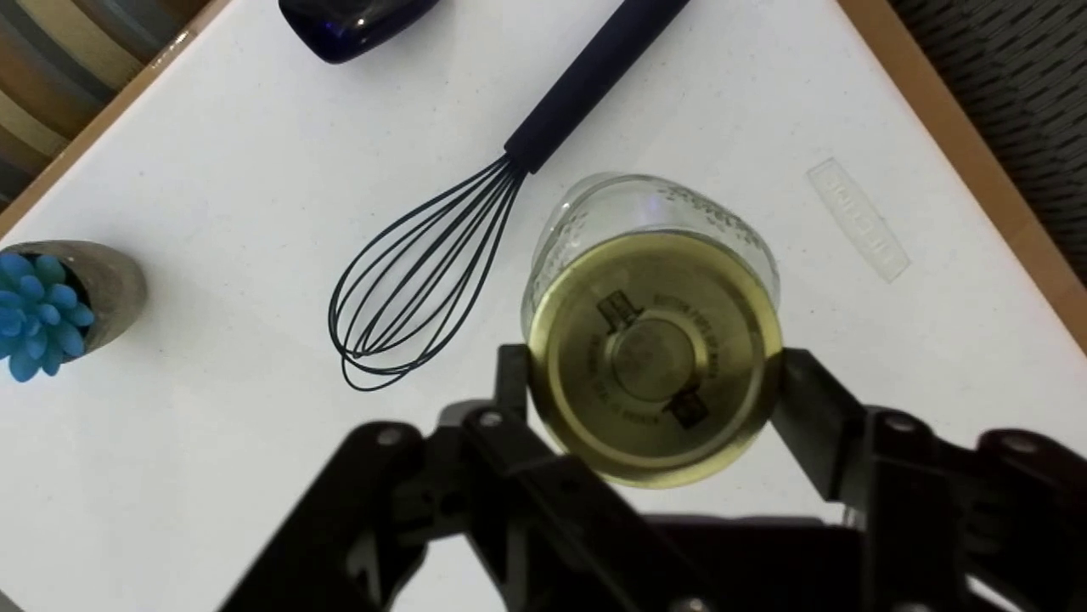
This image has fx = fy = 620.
depth from camera, the lid vs the whisk: closer
Horizontally in the image, the lid is, relative to the whisk, to the right.
